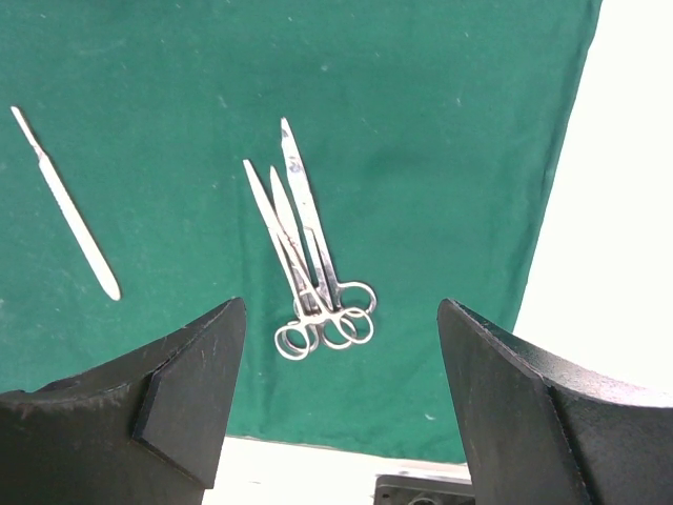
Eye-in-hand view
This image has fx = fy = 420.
camera range to the point at [176, 44]: 0.22 m.
the point at [182, 160] vs the point at [185, 436] closest: The point at [185, 436].
the point at [417, 449] to the point at [126, 455] depth separation: 0.26 m.
depth offset the point at [394, 356] relative to the point at [134, 45]: 0.07 m.
